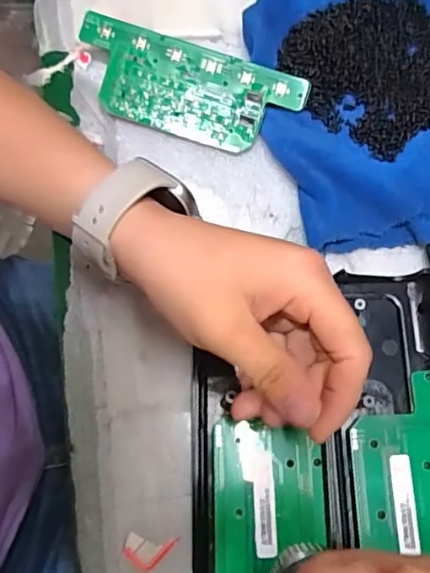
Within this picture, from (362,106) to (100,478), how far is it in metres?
0.263

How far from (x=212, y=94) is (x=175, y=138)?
0.112ft

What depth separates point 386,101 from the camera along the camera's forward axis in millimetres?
337

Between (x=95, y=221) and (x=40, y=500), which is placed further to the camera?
(x=40, y=500)

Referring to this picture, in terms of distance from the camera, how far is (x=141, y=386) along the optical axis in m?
0.300

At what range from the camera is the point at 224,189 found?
1.097 ft

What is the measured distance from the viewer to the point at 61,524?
1.483 ft

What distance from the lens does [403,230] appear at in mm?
312

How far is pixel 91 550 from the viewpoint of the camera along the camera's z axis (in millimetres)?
283

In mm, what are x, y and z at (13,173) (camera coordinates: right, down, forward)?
(-99, -56, 285)

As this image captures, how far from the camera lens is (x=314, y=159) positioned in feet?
1.056

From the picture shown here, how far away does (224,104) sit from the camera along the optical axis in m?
0.333

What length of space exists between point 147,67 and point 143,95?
0.017m

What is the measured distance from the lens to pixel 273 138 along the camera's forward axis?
1.081 ft

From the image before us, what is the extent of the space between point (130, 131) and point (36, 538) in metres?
0.321

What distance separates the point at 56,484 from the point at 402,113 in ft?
1.233

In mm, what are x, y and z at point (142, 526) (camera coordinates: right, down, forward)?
(-35, 121, 281)

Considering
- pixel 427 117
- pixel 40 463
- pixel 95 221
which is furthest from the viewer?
pixel 40 463

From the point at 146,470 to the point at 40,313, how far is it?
0.259 metres

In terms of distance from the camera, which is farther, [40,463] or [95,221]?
[40,463]

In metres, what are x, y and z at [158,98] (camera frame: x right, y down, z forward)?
(-0.032, -0.113, 0.337)

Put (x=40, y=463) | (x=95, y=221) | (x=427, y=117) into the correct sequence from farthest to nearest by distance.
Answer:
(x=40, y=463), (x=427, y=117), (x=95, y=221)
